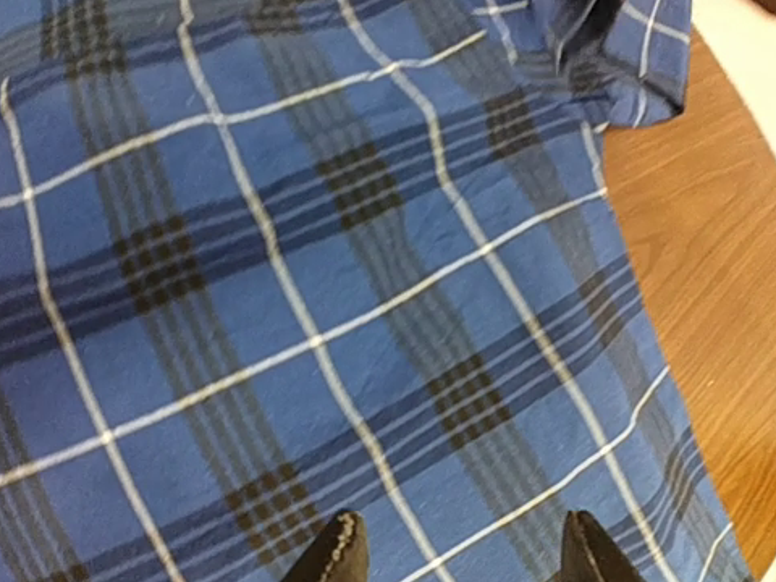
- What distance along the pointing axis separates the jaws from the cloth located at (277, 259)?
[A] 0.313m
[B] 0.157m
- [B]
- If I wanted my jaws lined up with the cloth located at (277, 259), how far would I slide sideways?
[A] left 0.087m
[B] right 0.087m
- [A]
